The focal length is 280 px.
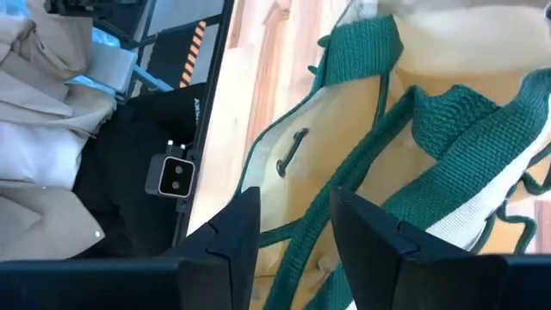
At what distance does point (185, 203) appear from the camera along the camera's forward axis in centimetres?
34.2

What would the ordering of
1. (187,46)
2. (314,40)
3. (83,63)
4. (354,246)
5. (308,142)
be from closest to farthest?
(354,246) → (308,142) → (314,40) → (83,63) → (187,46)

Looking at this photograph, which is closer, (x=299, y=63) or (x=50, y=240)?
(x=299, y=63)

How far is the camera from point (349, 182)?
0.13 meters

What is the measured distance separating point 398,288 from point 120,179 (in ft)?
1.98

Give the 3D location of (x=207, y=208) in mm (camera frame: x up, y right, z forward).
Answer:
(-66, -79, 329)

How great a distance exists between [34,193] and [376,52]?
724mm

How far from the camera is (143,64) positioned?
6.414 feet

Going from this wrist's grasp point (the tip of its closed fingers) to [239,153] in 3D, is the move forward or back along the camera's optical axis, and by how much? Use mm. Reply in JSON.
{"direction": "forward", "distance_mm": 215}

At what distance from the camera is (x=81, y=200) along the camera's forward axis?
1.987ft

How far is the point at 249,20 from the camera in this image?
0.37m

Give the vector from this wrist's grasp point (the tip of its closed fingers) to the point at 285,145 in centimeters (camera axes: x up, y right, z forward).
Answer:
(2.2, -0.5, 3.0)

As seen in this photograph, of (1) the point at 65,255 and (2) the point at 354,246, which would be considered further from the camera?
(1) the point at 65,255

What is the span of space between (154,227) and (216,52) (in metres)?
0.30

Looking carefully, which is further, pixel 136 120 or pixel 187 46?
pixel 187 46

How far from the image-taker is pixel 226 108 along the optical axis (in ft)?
1.16

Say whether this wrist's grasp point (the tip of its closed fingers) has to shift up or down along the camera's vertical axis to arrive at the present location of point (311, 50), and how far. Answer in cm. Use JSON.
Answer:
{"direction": "up", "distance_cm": 13.1}

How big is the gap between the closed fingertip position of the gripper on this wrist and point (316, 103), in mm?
49

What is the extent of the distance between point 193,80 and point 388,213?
178.5 centimetres

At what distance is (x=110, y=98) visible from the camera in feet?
2.16

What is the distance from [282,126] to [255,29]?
272 mm

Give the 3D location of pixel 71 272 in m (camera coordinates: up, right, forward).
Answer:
(-0.015, -0.025, 0.034)

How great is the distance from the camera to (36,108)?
21.61 inches

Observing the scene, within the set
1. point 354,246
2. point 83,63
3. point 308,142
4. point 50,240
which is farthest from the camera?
point 83,63

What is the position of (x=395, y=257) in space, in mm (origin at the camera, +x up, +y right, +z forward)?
(-23, 27, 61)

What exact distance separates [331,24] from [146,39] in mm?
2099

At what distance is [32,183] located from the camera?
580 millimetres
